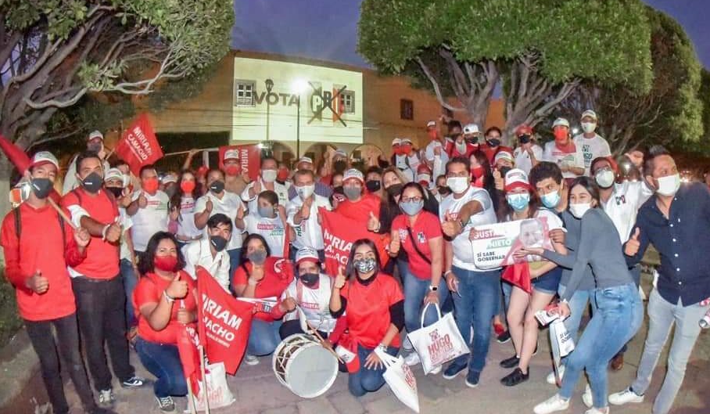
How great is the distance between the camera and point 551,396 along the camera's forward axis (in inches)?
183

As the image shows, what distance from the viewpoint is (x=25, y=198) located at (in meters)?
3.89

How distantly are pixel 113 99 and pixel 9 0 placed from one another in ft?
24.6

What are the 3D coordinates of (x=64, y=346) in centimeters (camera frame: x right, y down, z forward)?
(-235, 113, 406)

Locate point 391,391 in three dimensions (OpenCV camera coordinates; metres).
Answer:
(0.34, 1.75, 4.81)

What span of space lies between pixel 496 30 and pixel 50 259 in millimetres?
8212

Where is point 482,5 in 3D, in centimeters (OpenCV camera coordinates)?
(241, -378, 956)

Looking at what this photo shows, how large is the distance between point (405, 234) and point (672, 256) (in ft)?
7.59

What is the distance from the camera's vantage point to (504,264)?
14.6ft

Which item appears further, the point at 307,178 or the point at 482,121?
the point at 482,121

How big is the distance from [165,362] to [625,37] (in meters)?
10.1

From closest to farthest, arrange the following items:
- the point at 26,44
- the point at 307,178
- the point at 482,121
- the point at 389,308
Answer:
the point at 389,308 < the point at 307,178 < the point at 26,44 < the point at 482,121

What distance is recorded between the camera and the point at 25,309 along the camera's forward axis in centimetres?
386

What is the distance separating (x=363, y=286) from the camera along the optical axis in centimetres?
469

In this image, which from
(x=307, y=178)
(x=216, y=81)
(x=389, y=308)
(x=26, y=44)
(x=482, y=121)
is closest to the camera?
(x=389, y=308)

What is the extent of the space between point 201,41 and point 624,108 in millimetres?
18551

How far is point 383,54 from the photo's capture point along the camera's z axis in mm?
11329

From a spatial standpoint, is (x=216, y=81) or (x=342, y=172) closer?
(x=342, y=172)

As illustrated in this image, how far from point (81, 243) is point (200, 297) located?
1.06 m

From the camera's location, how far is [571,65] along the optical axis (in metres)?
9.64

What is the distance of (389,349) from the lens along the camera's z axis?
4.70 m

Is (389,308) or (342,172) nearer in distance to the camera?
(389,308)

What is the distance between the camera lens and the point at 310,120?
3129 cm
